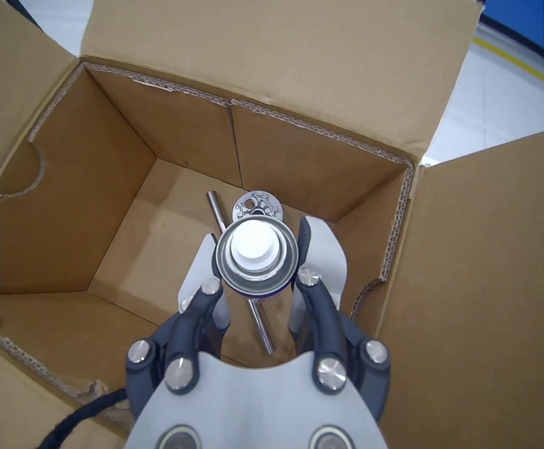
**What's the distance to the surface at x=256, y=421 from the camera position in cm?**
5.0 cm

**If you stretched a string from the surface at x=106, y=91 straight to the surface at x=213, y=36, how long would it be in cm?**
12.8 cm

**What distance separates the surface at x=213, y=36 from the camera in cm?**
14.4 cm

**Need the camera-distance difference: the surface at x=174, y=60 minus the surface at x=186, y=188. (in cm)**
-14.9 cm

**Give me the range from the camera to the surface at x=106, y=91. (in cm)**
19.3 cm

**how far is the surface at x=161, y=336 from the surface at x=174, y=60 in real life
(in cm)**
19.1 cm

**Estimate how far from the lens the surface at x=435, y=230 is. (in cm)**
12.0 cm

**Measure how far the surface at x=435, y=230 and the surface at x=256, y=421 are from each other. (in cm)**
13.5 cm

